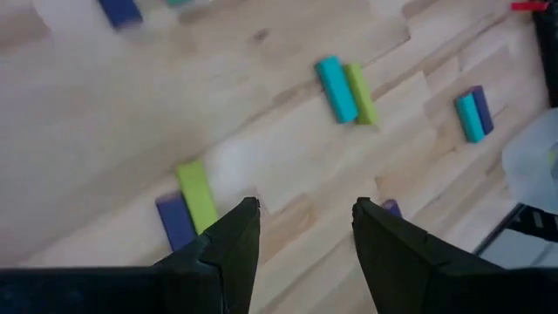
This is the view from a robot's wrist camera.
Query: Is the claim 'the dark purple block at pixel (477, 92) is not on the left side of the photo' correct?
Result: Yes
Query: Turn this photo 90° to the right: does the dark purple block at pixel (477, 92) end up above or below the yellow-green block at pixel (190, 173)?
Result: Below
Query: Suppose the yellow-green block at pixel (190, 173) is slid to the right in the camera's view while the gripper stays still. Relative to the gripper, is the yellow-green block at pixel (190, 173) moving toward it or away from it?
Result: Toward it
